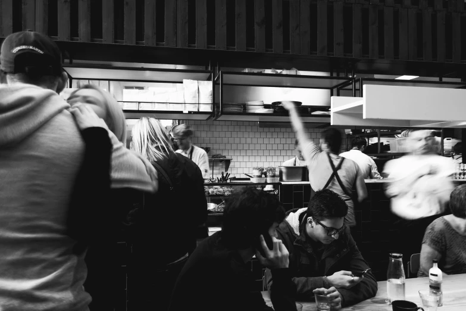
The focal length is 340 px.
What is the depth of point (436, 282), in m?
1.596
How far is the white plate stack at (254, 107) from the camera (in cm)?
439.8
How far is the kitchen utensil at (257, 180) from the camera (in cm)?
382.8
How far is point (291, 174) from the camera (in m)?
4.137
